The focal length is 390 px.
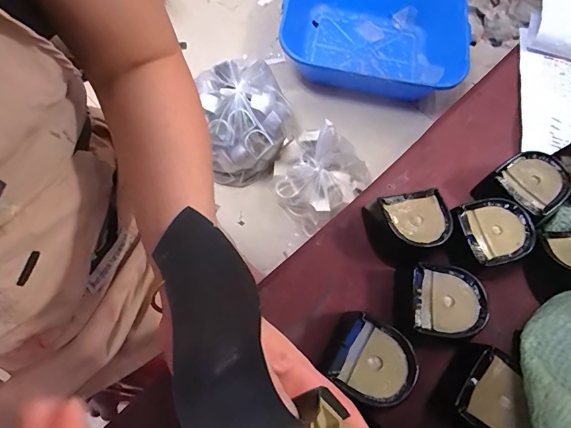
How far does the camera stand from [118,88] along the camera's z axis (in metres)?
0.295

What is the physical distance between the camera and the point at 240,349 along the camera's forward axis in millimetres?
162

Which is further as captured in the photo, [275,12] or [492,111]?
[275,12]

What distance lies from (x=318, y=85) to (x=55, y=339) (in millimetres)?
1134

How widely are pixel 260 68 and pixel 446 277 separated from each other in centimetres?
90.9

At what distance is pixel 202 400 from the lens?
0.165 metres

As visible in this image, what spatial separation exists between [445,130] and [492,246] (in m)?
0.140

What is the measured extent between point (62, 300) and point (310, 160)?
77.8cm

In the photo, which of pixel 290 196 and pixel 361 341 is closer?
pixel 361 341

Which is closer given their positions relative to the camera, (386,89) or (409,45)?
(386,89)

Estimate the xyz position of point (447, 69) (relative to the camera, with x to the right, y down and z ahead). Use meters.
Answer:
(0.519, -0.466, 1.246)

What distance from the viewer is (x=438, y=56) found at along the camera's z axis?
130.0 centimetres

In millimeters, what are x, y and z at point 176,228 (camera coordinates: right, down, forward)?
(-72, 10, 254)

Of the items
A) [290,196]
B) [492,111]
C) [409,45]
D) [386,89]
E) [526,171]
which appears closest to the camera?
[526,171]

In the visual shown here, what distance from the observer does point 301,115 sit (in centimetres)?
125.9

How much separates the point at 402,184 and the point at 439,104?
38.71 inches

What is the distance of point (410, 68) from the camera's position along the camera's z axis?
1.350 meters

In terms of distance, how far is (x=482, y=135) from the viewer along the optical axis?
16.04 inches

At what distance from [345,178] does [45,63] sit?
34.16 inches

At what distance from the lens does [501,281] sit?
0.342 m

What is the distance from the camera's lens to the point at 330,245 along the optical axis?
35.1cm

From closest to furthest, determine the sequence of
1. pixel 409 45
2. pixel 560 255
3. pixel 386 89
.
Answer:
pixel 560 255, pixel 386 89, pixel 409 45

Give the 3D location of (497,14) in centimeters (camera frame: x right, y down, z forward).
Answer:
(80.6, -75.8, 147.2)
